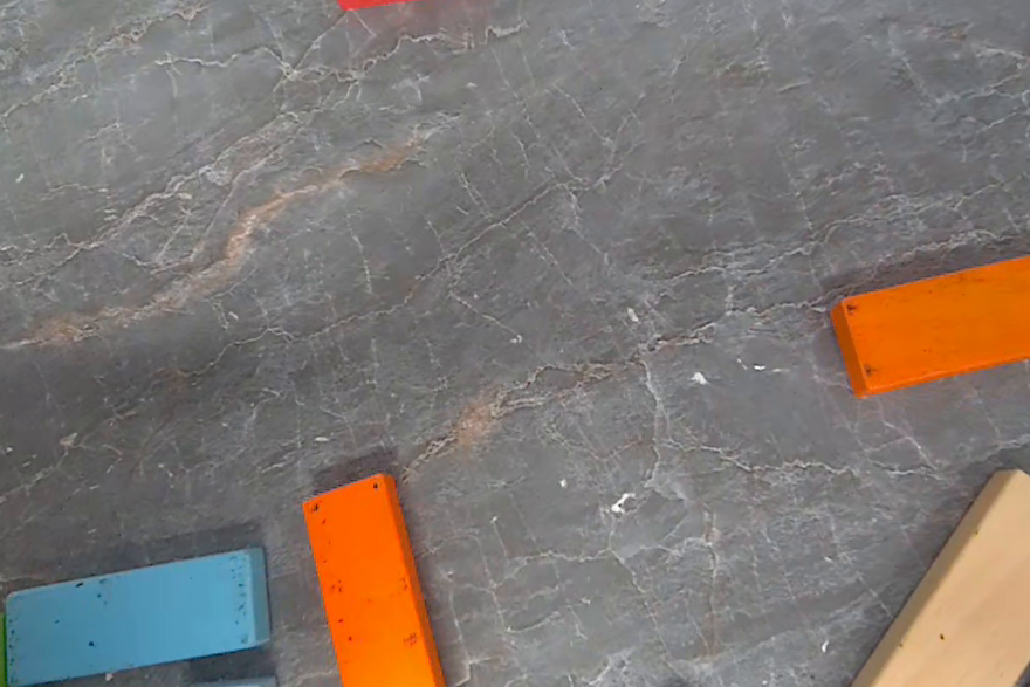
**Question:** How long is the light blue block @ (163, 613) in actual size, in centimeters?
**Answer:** 9.1 centimeters

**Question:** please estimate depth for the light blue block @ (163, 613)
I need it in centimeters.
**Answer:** 25.9 centimeters

